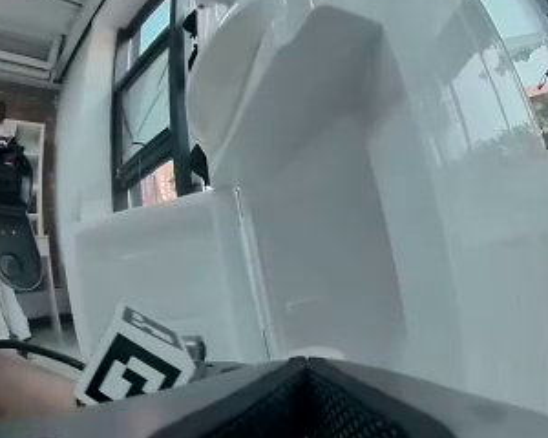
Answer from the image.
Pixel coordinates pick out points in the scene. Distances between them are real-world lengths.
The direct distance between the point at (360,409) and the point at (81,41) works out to 364.6 cm.
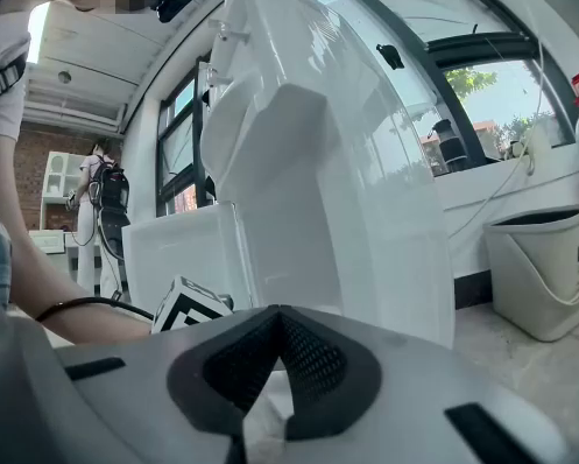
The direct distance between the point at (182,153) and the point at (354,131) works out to 199.1 cm.
